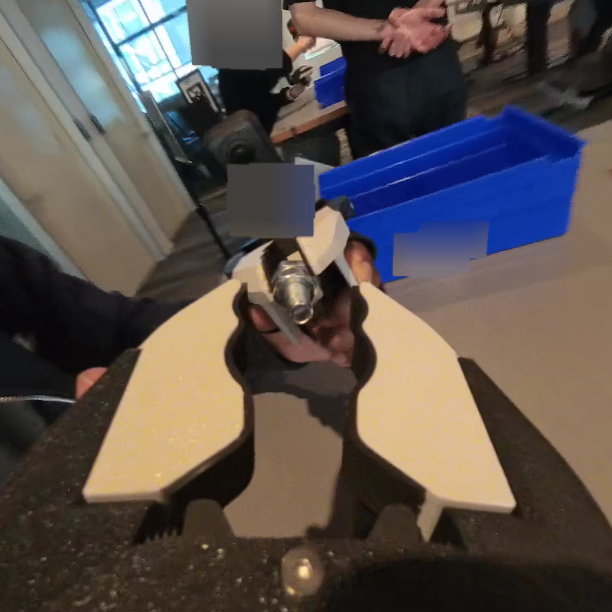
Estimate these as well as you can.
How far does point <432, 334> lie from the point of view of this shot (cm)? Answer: 10.3cm
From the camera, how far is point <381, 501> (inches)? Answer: 2.8in
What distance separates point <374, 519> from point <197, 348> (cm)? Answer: 23.2cm
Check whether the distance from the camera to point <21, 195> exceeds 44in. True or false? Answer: true
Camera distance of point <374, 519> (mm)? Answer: 262mm
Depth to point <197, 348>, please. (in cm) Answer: 9.3cm
